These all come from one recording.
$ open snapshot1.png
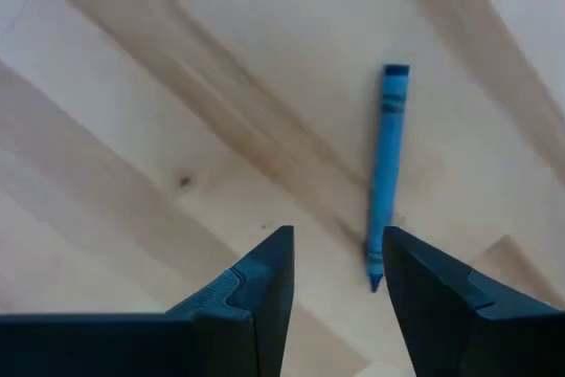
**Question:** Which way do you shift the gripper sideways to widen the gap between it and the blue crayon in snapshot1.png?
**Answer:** Left.

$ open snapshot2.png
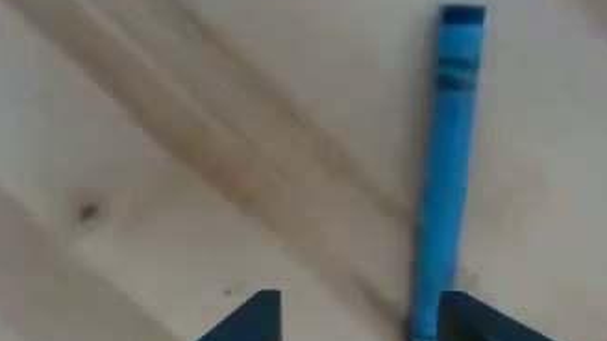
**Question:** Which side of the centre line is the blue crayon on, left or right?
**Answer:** Right.

